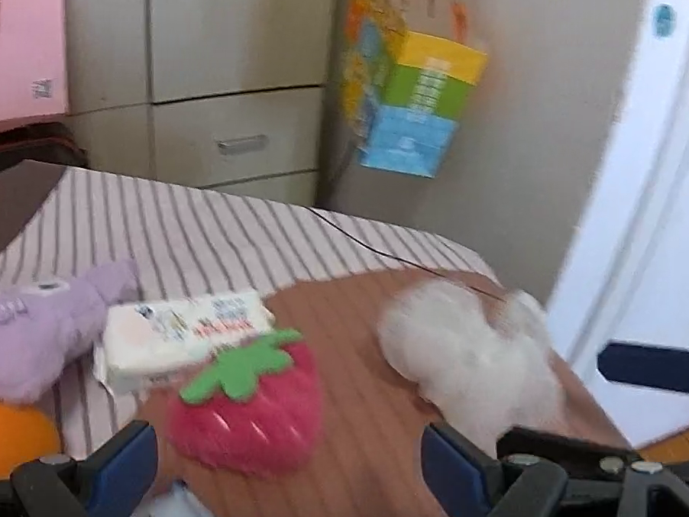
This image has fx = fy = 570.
Question: If the image were mistakenly rotated 180 degrees, which side of centre would the purple plush toy land on, right or left?
Answer: right

Question: Which is nearer the right edge of the frame, the purple plush toy or the pink plush strawberry near column 249, row 414?
Answer: the pink plush strawberry

